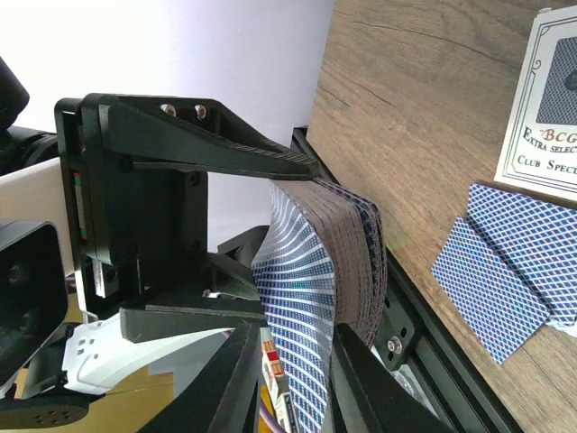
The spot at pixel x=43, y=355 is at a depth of 37 cm.
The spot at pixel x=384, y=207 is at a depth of 35 cm.
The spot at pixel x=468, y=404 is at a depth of 26 cm.
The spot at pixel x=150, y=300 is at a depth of 16 cm.
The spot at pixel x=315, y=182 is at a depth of 13 cm.
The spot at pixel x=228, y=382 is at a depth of 6 cm.
